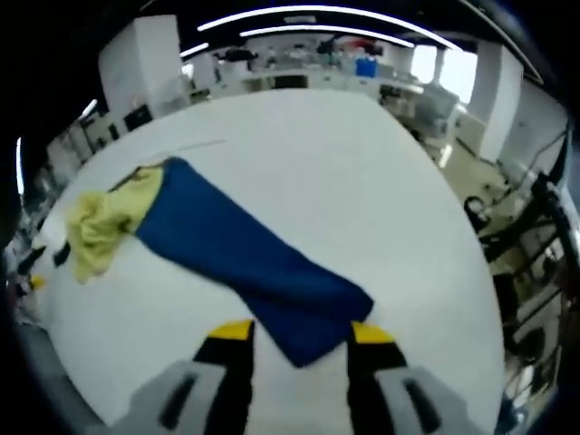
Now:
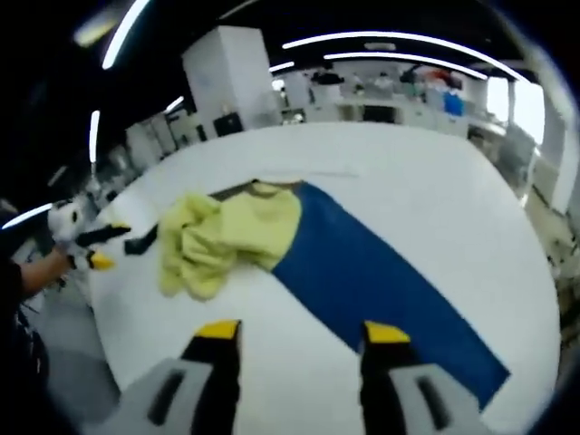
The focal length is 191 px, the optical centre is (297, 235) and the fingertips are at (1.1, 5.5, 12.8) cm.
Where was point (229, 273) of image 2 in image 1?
[114, 246]
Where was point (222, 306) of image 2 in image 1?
[112, 274]
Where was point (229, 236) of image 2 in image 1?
[107, 215]
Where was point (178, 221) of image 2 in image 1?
[77, 216]
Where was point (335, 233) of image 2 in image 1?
[185, 194]
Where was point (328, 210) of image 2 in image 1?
[183, 177]
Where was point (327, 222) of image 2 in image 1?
[180, 187]
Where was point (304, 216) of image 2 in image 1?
[164, 186]
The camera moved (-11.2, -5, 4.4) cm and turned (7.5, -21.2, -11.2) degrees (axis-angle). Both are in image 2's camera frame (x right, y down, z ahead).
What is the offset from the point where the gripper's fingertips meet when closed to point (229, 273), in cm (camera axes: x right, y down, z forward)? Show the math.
Match in image 1: (114, 246)
Lens distortion: too large to triangulate
Depth by eye: about 24.8 cm
Right of the camera: about -9.5 cm
Down from the camera: about 5.2 cm
From the fingertips = (right, down, depth) - fingertips = (-9.5, 5.2, 24.8) - (1.1, 5.5, 12.8) = (-10.6, -0.3, 12.0) cm
Would the fingertips close on that exact spot? no
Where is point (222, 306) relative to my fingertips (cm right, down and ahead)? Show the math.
Match in image 1: (112, 274)
Lens distortion: too large to triangulate
Depth by eye: about 21.2 cm
Right of the camera: about -9.3 cm
Down from the camera: about 8.9 cm
From the fingertips = (right, down, depth) - fingertips = (-9.3, 8.9, 21.2) - (1.1, 5.5, 12.8) = (-10.4, 3.4, 8.4) cm
Would the fingertips close on that exact spot? no
